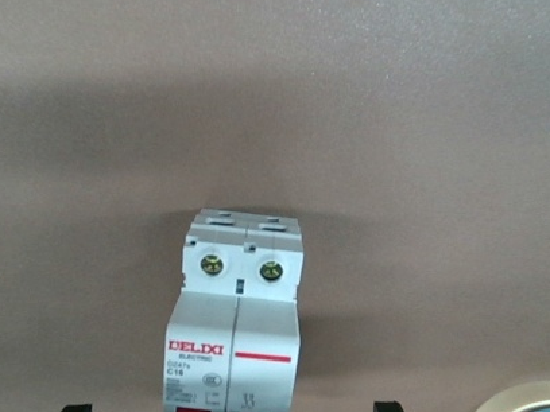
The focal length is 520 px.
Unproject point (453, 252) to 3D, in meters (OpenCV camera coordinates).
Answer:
(0.068, 0.018, 0.199)

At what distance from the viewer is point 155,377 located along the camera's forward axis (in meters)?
0.21

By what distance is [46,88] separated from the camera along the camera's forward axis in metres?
0.18

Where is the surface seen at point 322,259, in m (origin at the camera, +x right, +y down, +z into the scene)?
(0.018, 0.021, 0.200)

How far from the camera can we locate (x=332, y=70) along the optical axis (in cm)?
18.1

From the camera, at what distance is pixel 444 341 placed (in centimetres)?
20.9

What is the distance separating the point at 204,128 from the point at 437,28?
0.09 m

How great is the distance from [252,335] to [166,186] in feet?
0.25

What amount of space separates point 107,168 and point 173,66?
4.4 centimetres

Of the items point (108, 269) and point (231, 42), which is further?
point (108, 269)

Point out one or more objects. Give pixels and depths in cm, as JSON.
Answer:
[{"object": "circuit breaker", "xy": [233, 346], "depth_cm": 13.8}]

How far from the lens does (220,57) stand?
0.591ft

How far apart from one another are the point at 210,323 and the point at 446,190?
0.10 metres

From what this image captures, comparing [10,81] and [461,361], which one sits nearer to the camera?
[10,81]

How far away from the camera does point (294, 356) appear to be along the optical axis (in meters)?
0.14

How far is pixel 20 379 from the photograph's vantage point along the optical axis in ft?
0.71

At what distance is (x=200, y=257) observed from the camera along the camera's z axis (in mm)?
155
